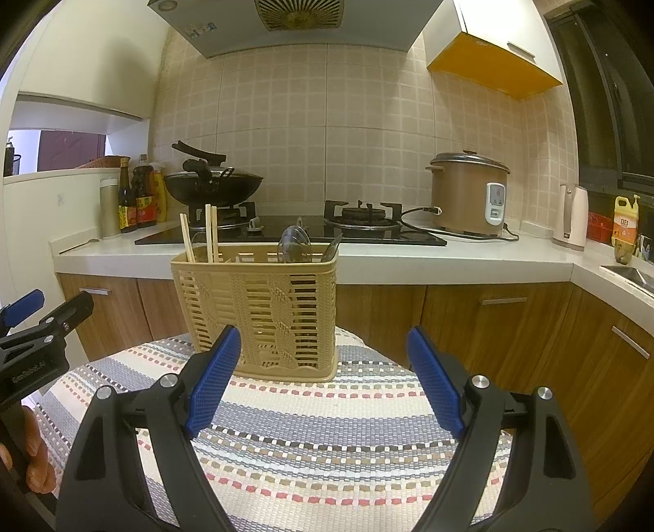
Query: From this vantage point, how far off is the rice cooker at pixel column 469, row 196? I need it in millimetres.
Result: approx. 622 millimetres
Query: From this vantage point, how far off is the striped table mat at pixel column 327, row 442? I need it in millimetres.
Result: approx. 192 millimetres
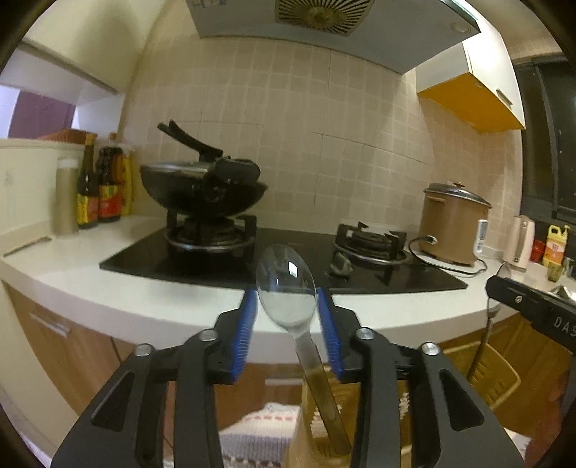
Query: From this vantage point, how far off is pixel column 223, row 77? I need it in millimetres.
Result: approx. 642 millimetres
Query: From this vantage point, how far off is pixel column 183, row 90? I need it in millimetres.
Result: approx. 632 millimetres
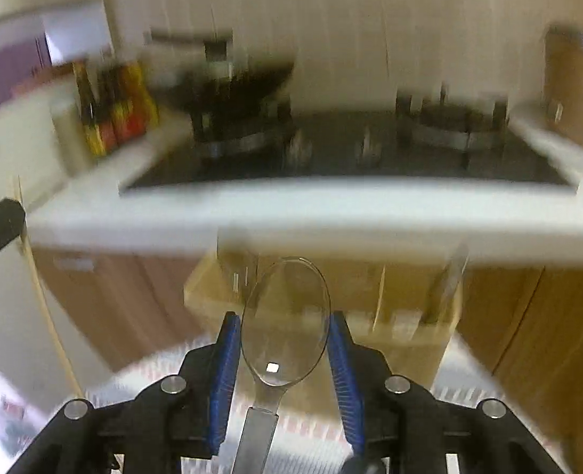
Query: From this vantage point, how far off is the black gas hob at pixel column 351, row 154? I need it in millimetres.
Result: approx. 483 millimetres
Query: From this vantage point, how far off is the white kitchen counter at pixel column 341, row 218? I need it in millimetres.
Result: approx. 350 millimetres
